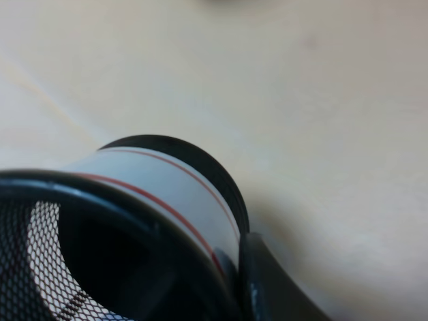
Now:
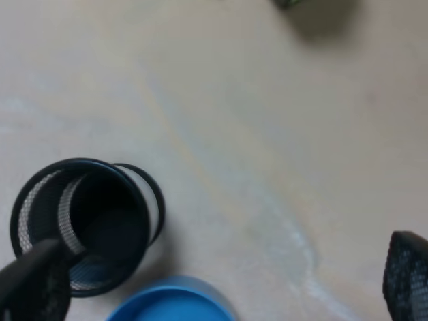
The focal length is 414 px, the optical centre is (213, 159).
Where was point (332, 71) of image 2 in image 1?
[265, 28]
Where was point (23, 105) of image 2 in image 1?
out of view
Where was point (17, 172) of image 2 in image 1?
out of view
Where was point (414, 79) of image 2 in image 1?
[371, 13]
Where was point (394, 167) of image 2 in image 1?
[366, 130]
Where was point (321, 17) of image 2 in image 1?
out of view
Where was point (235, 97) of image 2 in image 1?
[157, 87]
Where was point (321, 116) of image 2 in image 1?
[263, 87]
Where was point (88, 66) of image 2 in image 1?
out of view
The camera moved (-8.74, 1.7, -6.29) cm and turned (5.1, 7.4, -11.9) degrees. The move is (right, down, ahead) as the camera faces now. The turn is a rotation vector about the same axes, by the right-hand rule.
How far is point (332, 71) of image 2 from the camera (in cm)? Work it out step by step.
In image 1: (265, 28)
Lens distortion: small
Without the rotation = (265, 28) rotated by (-5.1, -7.4, 11.9) degrees = (232, 76)
Parallax in x = 232 - 332 = -100 px
Pixels from centre = 232 - 213 = 19 px
Depth = (focal length * move right - pixels from centre * move ahead) / parallax = (414 * (-8.74) - 19 * (-6.29)) / (-100) = (-3618.36 - (-119.51)) / (-100) = -3498.85 / (-100) = 35.0 cm
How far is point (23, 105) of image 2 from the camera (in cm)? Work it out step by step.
In image 1: out of view, so can't triangulate
Depth by eye ≈ 35.7 cm
